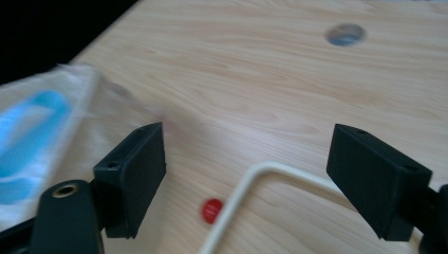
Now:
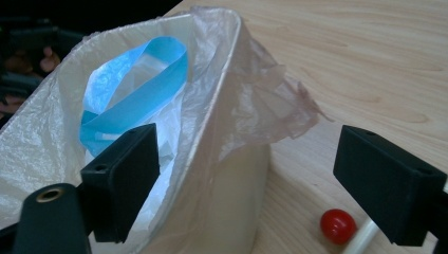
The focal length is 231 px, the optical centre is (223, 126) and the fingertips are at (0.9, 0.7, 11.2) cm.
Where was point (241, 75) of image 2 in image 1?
[91, 118]
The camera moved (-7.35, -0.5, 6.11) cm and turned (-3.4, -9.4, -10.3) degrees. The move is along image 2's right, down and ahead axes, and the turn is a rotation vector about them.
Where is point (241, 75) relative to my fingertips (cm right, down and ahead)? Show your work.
Same point in image 1: (91, 118)
Lens distortion: small
Without the rotation = (91, 118) rotated by (3.4, 9.4, 10.3) degrees = (141, 87)
Disparity in x = 141 - 241 = -100 px
Pixels from centre = 141 - 223 = -82 px
Depth = (focal length * move right - pixels from centre * move ahead) / disparity = (231 * (-7.35) - (-82) * 6.11) / (-100) = (-1697.85 - (-501.02)) / (-100) = -1196.83 / (-100) = 12.0 cm
Right of the camera = (x - centre x) * depth / focal length = (241 - 223) * 12.0 / 231 = 0.9 cm
Down from the camera = (y - centre y) * depth / focal length = (75 - 126) * 12.0 / 231 = -2.6 cm
From the fingertips = (right, down, depth) - fingertips = (0.9, -2.6, 12.0) - (0.9, 0.7, 11.2) = (0.0, -3.3, 0.8) cm
Would closing now pinch that exact spot? no
